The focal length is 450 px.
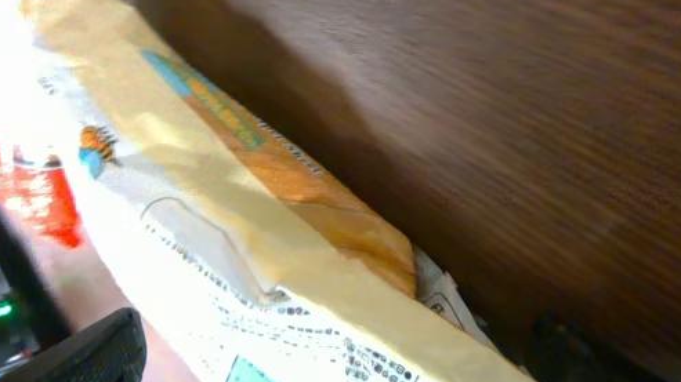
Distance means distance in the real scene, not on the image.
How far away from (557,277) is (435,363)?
0.108 feet

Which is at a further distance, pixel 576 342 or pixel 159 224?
pixel 159 224

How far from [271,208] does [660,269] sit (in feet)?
0.25

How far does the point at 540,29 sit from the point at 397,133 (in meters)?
0.04

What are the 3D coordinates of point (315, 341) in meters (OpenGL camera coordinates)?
(-0.005, -0.031, -0.093)

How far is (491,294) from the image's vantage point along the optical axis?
0.10 meters

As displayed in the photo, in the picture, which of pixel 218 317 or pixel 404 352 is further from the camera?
pixel 218 317

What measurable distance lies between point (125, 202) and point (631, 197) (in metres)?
0.11

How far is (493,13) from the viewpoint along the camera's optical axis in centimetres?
8.5

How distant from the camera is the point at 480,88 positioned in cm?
9.2

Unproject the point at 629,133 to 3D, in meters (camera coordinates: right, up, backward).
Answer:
(0.049, 0.010, -0.076)

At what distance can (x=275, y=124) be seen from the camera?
14.0cm

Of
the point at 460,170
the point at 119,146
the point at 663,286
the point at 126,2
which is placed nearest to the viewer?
the point at 663,286

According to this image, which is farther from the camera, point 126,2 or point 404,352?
point 126,2

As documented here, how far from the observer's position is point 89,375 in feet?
0.25

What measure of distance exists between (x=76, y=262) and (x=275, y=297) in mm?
330

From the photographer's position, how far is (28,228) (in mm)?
458

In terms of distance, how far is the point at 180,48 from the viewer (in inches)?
6.52

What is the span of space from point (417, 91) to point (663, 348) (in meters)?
0.07

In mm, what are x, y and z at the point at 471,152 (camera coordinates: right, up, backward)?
(29, 8, -97)

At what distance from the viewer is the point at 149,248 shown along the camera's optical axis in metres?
0.12

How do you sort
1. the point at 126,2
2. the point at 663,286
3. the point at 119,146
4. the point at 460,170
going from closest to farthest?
the point at 663,286
the point at 460,170
the point at 119,146
the point at 126,2

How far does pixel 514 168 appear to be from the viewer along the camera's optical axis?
0.09 m
